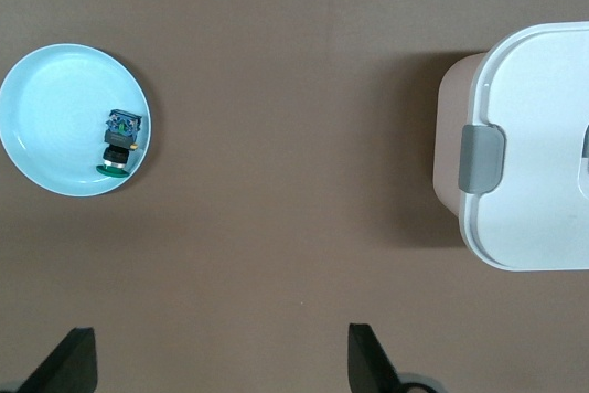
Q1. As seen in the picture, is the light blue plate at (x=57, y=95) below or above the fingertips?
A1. above

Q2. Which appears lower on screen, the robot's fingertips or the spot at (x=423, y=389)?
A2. the spot at (x=423, y=389)

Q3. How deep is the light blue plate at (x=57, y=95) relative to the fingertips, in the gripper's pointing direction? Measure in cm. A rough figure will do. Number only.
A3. 37

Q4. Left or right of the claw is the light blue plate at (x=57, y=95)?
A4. left

